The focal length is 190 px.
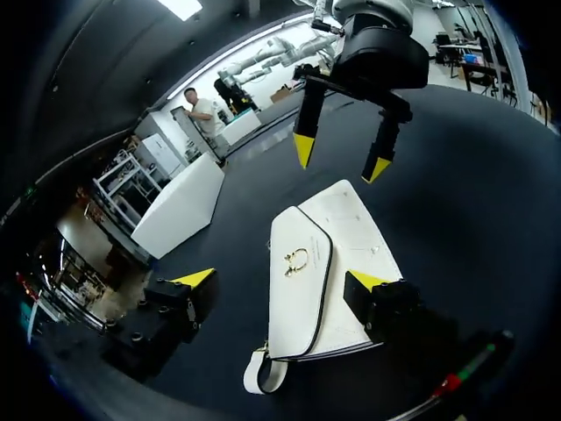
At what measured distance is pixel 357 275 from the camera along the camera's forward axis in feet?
0.31

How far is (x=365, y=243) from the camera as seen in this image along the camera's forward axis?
16.6 cm

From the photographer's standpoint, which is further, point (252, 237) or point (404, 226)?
point (252, 237)

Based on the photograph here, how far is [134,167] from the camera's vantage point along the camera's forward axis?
3191 millimetres

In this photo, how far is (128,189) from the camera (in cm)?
287.8

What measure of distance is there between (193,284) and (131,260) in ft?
13.79

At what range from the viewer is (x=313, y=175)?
1.393 ft

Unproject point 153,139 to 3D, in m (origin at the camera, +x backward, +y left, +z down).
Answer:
(-3.886, 3.393, -1.859)

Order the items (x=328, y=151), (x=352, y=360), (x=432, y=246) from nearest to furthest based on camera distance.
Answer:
(x=352, y=360), (x=432, y=246), (x=328, y=151)

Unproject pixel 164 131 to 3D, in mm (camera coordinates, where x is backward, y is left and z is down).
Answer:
(-4302, 3381, -2276)

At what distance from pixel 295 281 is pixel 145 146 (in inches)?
193.91

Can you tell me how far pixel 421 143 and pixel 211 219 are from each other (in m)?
0.60

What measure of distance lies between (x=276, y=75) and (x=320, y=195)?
17.987 feet

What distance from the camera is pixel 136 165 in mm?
3168

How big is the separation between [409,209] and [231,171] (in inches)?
30.23

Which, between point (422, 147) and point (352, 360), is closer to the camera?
point (352, 360)

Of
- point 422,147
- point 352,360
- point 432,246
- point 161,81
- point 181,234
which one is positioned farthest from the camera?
point 161,81

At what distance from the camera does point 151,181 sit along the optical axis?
11.024 feet

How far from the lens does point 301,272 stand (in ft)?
0.60

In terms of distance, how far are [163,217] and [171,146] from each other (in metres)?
5.19

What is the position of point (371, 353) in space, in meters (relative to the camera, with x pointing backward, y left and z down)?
(-0.126, -0.091, 0.145)

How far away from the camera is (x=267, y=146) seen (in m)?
0.81

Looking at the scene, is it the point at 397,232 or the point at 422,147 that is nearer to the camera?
the point at 397,232
